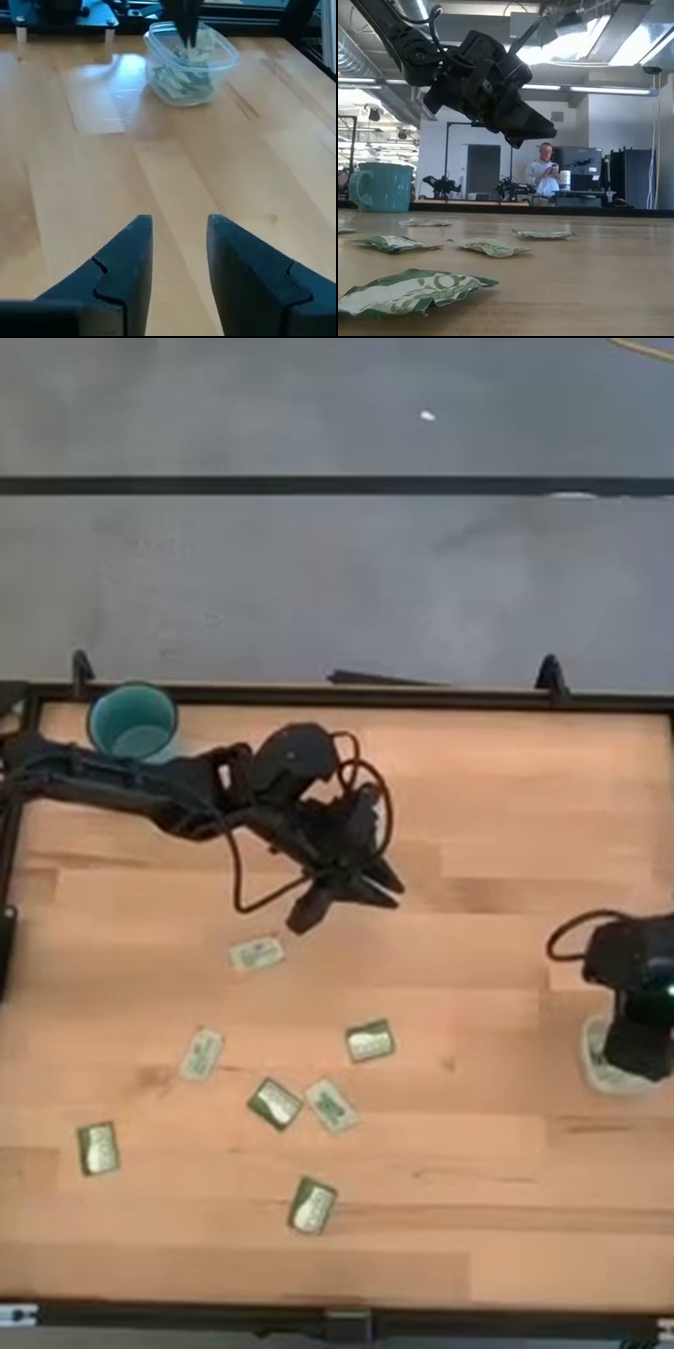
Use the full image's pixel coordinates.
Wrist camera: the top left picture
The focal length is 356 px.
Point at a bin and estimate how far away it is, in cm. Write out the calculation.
Pixel: (191, 63)
Opposite edges: (146, 63), (235, 63)
Span in the image = 235 - 146 = 89 px
Physical span: about 9.1 cm
Distance = focal length * physical span / span in the image = 356 * 9.1 / 89 = 36.4 cm
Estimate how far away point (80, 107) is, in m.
0.345
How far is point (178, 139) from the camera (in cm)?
33.8
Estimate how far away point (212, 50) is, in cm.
36.2
